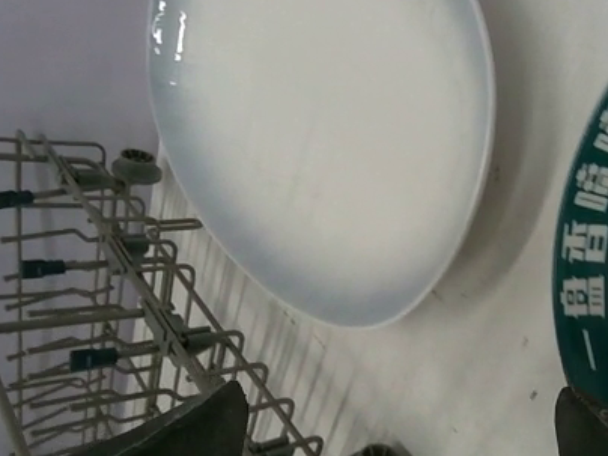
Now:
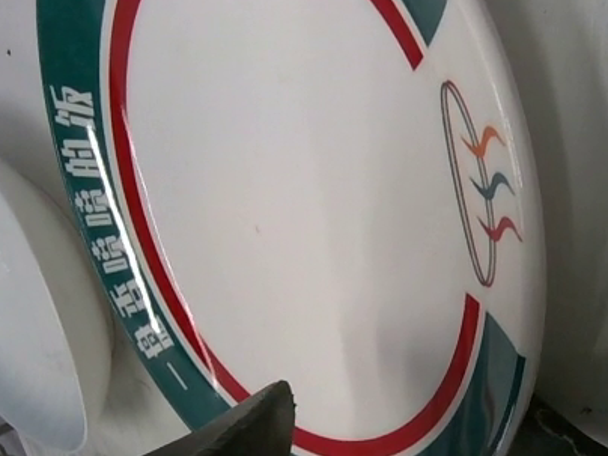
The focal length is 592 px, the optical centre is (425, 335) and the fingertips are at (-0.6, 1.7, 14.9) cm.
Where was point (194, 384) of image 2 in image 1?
[607, 371]
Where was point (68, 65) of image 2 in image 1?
out of view
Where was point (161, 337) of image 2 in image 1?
[592, 301]
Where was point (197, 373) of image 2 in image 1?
out of view
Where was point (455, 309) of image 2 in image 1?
out of view
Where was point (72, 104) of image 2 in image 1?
out of view
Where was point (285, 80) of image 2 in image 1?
out of view
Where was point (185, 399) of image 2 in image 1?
[586, 378]
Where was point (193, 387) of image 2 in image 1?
[603, 372]
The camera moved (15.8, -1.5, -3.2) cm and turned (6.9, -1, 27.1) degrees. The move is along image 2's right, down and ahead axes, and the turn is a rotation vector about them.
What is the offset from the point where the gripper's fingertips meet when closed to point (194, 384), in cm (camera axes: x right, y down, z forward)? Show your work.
Match in image 1: (607, 371)
Lens distortion: small
Without the rotation = (607, 371) rotated by (-6.9, 1, -27.1) degrees = (632, 350)
Shift in x = 632 - 194 = 438 px
Pixels from centre = 632 - 425 = 207 px
Depth = (focal length · move right - pixels from centre · move ahead) / shift = (592 · 15.8 - 207 · (-3.2)) / 438 = (9353.6 - (-662.4)) / 438 = 10016 / 438 = 22.9 cm
Right of the camera = (x - centre x) · depth / focal length = (194 - 425) · 22.9 / 592 = -8.9 cm
Down from the camera = (y - centre y) · depth / focal length = (384 - 335) · 22.9 / 592 = 1.9 cm
From the fingertips = (right, down, depth) - fingertips = (-8.9, 1.9, 22.9) - (-0.6, 1.7, 14.9) = (-8.3, 0.2, 8.0) cm
If I closed now, would that point be between the fingertips? no
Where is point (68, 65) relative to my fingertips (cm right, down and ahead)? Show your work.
Match in image 1: out of view, so can't triangulate
Estimated depth ≈ 19.4 cm
Right of the camera ≈ -11.9 cm
Down from the camera ≈ -9.0 cm
From the fingertips = (right, down, depth) - fingertips = (-11.9, -9.0, 19.4) - (-0.6, 1.7, 14.9) = (-11.3, -10.7, 4.5) cm
If I closed now, would that point be between the fingertips? no
